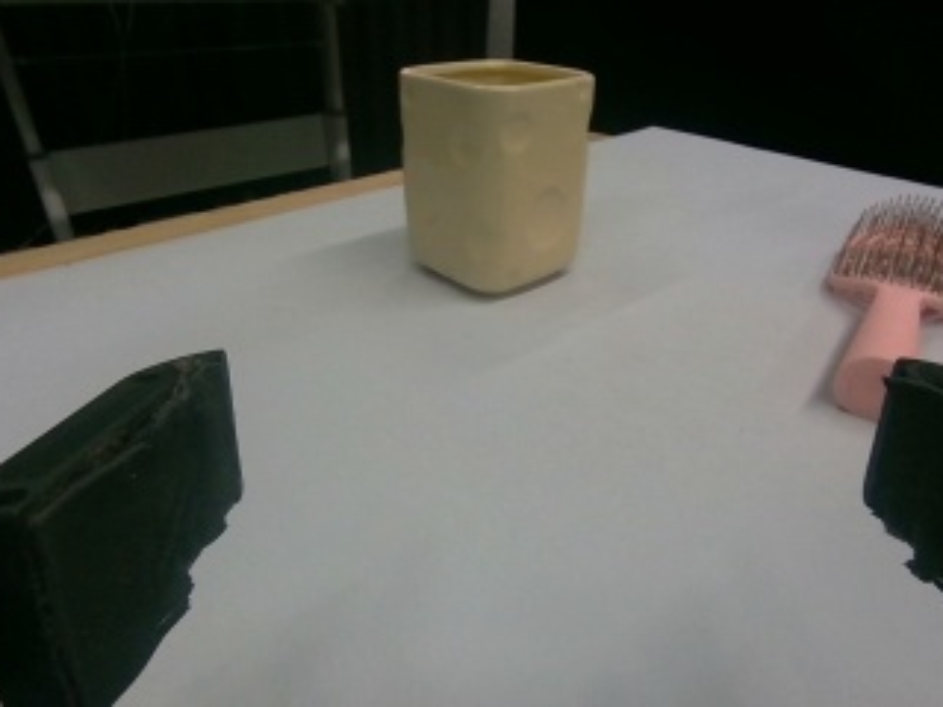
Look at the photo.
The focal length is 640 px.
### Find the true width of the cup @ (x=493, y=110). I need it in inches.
3.8

